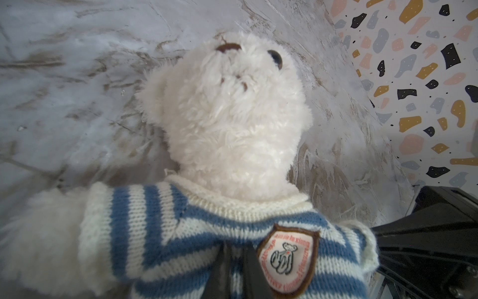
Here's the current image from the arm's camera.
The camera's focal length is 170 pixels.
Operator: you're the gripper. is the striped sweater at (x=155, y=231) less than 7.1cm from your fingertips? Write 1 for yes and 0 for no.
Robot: 1
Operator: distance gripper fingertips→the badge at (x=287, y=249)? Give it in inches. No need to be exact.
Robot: around 1in
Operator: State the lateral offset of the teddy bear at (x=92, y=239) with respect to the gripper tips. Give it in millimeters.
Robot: 63mm left
